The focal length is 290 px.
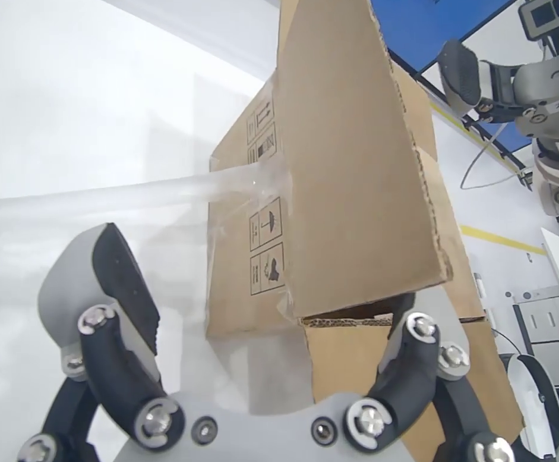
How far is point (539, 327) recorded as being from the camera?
2301 millimetres

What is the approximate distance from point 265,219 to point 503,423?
1.025ft

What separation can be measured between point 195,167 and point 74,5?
0.892ft

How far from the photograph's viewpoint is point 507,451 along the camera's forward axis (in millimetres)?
64

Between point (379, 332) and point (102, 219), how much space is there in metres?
0.29

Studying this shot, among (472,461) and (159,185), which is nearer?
(472,461)

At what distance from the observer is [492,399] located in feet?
0.92

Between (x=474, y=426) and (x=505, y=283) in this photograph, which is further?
(x=505, y=283)

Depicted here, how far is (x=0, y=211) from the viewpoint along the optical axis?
9.17 inches

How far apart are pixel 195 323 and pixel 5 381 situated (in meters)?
0.17

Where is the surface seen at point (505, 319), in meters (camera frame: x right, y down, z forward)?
(1.806, 0.710, 2.279)

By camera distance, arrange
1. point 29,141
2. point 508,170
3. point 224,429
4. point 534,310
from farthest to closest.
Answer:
1. point 508,170
2. point 534,310
3. point 29,141
4. point 224,429

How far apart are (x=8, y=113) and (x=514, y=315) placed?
10.725 ft

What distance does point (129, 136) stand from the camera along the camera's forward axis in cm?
33.2

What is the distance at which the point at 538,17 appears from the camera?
234 mm

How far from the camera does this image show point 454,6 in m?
2.30

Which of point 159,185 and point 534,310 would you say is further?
point 534,310

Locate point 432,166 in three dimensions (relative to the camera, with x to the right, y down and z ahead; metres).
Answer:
(0.218, -0.093, 0.414)

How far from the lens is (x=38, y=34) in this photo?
30.4 centimetres

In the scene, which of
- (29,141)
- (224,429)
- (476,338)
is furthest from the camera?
(476,338)

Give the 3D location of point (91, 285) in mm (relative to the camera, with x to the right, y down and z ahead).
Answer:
(-58, 17, 83)

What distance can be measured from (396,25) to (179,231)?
296.7 cm

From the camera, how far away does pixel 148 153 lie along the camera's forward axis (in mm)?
339
